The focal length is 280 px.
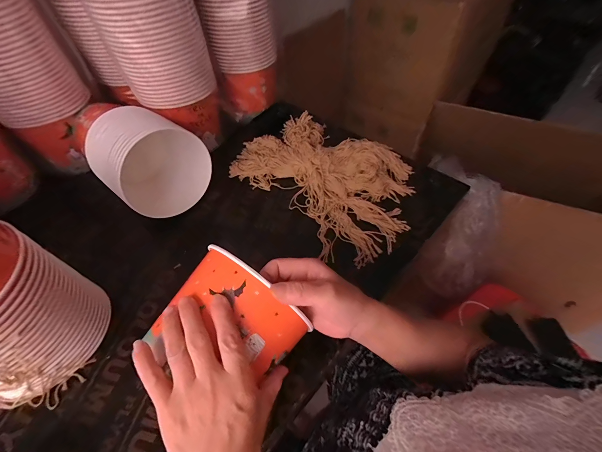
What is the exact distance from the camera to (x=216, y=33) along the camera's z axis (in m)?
0.564

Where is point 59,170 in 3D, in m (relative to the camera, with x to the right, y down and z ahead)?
(-0.551, -0.126, 0.634)

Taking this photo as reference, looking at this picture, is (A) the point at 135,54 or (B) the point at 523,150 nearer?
(A) the point at 135,54

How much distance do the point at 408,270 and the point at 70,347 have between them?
30.33 inches

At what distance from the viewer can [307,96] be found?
1.564 meters

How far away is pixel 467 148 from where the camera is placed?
1219 mm

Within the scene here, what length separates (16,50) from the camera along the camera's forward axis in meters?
0.456

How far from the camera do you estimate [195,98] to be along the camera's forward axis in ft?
1.764

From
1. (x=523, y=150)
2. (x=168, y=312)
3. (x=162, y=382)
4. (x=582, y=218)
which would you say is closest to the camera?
(x=162, y=382)

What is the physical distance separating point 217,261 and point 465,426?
0.871 ft

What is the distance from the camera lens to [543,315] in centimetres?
80.8

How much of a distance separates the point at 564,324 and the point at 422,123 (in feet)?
2.850

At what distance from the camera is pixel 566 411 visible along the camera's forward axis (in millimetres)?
196

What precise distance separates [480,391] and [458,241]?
0.572 metres

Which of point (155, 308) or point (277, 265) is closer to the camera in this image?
point (277, 265)

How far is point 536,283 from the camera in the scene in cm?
78.5

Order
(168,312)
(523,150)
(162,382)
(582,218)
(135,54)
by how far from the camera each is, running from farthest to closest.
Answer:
(523,150), (582,218), (135,54), (168,312), (162,382)

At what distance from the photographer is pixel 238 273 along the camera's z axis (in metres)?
0.286

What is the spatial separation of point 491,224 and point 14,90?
1.030 meters

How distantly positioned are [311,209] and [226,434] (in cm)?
37.7

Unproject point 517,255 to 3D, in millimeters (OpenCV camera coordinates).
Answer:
(592, 81, 758)

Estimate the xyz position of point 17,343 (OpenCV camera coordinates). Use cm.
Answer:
(-30.6, 12.7, 30.0)

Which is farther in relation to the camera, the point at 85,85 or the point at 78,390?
the point at 85,85
